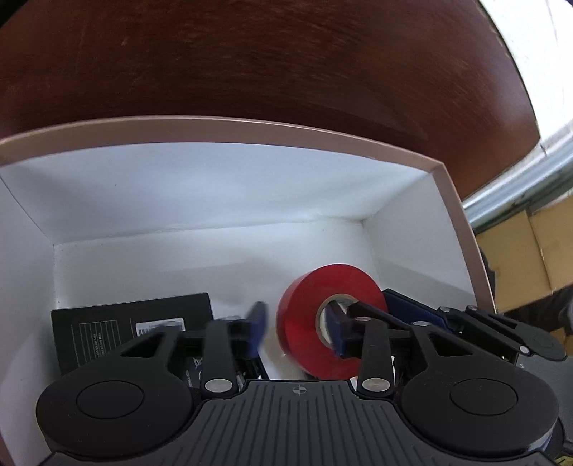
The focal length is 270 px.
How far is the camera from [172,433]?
4.1 cm

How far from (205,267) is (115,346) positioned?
0.091 meters

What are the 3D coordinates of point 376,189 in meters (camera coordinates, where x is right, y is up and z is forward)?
(0.067, 0.045, 0.213)

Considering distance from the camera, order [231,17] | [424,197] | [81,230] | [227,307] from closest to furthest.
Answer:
[231,17]
[81,230]
[227,307]
[424,197]

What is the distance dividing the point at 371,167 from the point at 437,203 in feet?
0.269

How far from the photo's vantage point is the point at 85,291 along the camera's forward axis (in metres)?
0.135

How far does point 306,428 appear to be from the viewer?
0.153 ft

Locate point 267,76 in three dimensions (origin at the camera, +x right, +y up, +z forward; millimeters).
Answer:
(-13, 73, 100)

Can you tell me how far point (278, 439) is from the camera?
44 mm

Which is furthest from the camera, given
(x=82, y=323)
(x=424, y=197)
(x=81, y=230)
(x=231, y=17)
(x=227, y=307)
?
(x=424, y=197)

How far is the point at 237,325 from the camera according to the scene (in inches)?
3.96

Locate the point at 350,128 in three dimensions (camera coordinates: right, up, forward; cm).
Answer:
(3.2, 6.9, 14.9)

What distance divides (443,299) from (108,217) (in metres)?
0.267

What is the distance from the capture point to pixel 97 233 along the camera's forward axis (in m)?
0.140

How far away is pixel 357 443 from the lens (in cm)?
4.1

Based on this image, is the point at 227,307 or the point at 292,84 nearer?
the point at 292,84

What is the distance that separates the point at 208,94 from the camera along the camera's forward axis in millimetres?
100

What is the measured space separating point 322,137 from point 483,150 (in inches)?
7.80

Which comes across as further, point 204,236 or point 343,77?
point 204,236

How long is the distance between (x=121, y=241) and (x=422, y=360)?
0.187m

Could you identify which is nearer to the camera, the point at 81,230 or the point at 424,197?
the point at 81,230

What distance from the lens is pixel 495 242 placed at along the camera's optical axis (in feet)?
2.892

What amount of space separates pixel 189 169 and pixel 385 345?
115 mm
